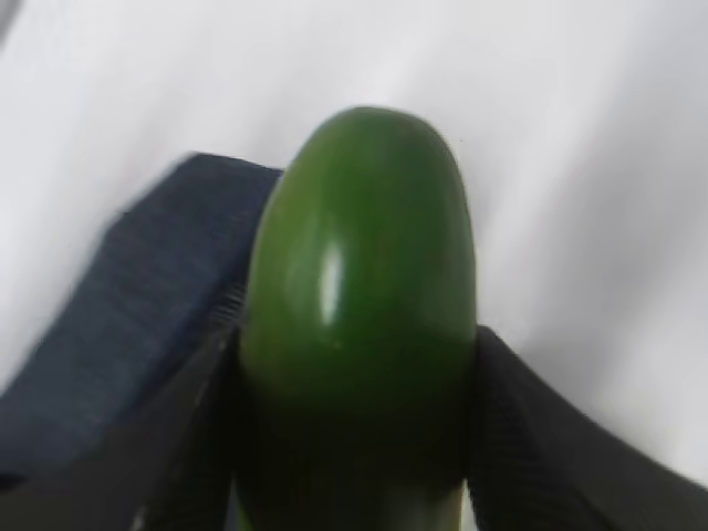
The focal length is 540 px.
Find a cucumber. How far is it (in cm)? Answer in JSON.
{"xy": [357, 334], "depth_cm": 8.6}
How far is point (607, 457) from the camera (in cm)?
7.1
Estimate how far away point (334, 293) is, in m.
0.085
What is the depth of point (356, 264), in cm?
8.5
